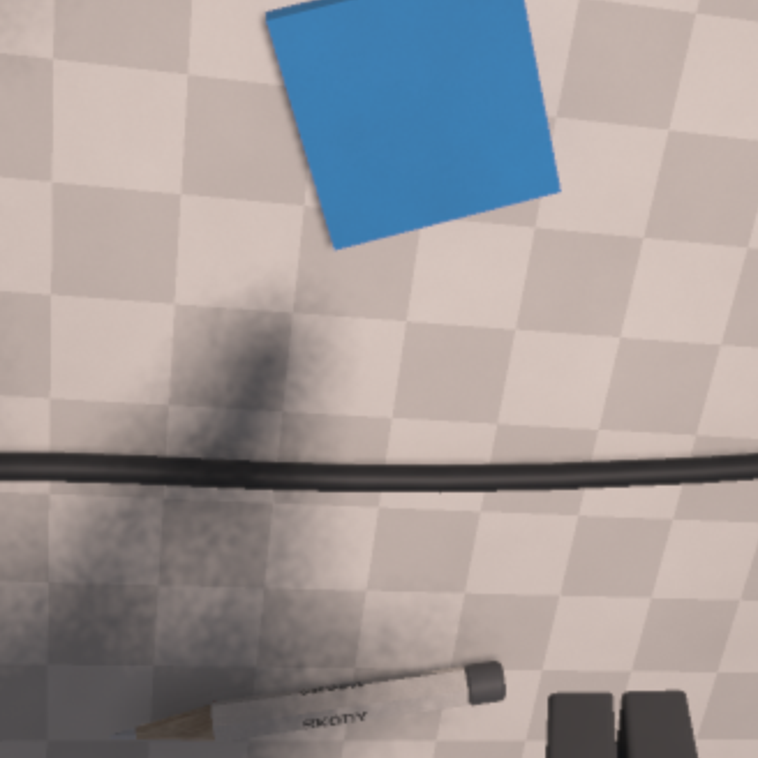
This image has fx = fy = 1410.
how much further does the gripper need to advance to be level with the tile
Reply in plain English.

Counting only the direction the gripper points, the tile is ahead of the jaw tips by 17.3 centimetres.

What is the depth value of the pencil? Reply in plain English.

The pencil sits 36.4 centimetres from the camera.

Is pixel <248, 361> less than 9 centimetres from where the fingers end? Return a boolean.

false

